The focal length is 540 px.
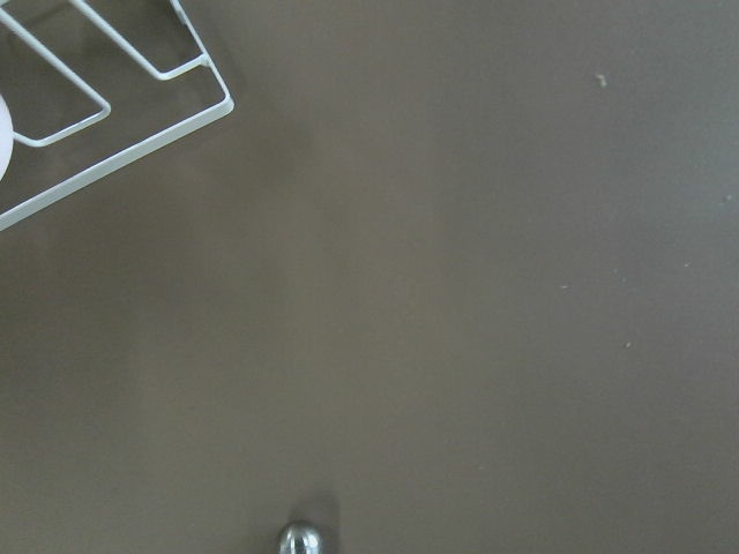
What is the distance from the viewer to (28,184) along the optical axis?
0.931ft

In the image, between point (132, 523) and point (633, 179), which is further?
point (633, 179)

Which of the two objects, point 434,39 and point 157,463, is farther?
point 434,39

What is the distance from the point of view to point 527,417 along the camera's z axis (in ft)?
0.981

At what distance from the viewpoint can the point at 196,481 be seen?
0.932 feet

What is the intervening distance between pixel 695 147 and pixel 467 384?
0.194 m

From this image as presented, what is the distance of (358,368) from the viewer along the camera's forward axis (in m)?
0.293

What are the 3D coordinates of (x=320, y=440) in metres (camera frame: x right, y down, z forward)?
(-0.027, 0.087, 0.290)

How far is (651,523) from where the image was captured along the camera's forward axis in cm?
30.2

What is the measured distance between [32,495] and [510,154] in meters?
0.316

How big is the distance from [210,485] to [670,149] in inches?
12.60

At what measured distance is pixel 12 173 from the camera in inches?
11.16

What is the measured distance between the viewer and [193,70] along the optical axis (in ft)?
0.961

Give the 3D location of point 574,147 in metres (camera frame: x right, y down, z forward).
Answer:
(0.117, -0.076, 0.308)

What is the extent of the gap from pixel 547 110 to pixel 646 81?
2.47 inches

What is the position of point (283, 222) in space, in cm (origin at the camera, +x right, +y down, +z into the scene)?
(-4.7, -3.2, 29.4)

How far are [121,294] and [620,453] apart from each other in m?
0.288

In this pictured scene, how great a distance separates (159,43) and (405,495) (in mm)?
281

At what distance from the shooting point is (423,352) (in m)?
0.296

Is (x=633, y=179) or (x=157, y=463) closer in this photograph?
(x=157, y=463)

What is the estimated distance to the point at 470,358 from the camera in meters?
0.298
